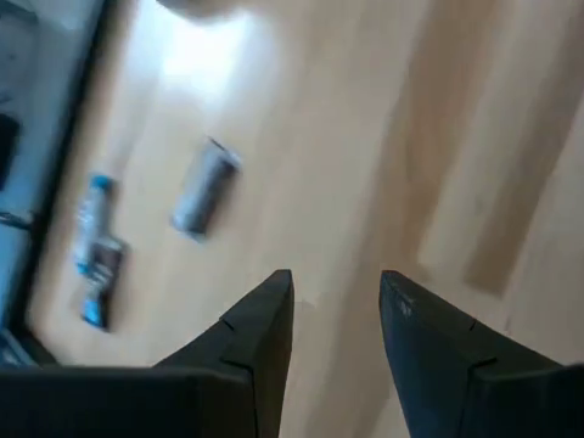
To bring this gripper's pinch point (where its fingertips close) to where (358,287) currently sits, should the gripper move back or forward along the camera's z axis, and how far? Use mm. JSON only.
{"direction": "forward", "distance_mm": 118}

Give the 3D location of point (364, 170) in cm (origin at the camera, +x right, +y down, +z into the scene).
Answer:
(4.3, -2.9, 23.4)

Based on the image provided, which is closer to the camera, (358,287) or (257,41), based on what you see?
(358,287)

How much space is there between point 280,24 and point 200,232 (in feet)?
0.532

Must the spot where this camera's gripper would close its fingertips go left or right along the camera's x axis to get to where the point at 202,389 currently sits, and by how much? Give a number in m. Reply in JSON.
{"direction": "left", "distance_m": 0.022}

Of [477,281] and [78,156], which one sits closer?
[477,281]

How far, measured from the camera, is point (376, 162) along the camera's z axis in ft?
0.754

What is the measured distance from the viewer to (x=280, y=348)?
8.0 cm

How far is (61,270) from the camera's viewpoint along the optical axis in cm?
40.6

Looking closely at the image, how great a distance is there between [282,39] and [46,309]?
1.173 ft

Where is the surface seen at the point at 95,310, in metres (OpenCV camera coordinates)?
(-0.171, 0.080, 0.346)

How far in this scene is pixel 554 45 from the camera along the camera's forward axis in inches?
7.31

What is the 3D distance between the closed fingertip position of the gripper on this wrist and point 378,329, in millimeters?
122

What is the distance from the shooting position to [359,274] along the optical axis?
22.8 cm

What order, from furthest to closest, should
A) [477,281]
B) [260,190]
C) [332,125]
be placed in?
[260,190] > [332,125] > [477,281]

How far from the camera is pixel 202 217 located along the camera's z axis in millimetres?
292

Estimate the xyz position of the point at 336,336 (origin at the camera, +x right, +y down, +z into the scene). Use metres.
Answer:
(0.026, 0.069, 0.231)

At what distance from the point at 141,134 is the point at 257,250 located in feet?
0.562

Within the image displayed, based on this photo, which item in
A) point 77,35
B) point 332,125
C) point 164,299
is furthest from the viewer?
point 77,35

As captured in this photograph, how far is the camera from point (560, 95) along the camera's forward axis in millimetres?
182

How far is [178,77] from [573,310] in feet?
1.061

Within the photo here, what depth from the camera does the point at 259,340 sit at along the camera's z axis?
66 mm

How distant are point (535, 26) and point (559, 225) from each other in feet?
0.328

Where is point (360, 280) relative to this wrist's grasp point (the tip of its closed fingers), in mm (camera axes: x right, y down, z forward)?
(26, 16, 118)

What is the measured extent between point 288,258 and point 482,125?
136 millimetres

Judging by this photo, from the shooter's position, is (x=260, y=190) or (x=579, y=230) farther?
(x=260, y=190)

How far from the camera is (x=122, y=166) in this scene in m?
0.369
